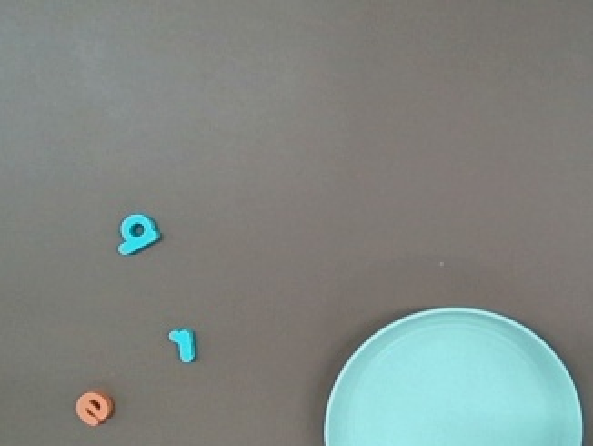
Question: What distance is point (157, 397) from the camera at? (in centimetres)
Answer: approx. 57.3 centimetres

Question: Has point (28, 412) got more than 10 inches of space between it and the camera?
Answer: yes

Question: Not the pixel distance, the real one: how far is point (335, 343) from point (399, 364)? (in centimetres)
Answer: approx. 5.3 centimetres

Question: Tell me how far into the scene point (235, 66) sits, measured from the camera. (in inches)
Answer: approx. 21.7 inches

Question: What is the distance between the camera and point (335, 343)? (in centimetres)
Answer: approx. 55.0 centimetres

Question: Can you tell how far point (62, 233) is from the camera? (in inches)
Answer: approx. 22.7 inches

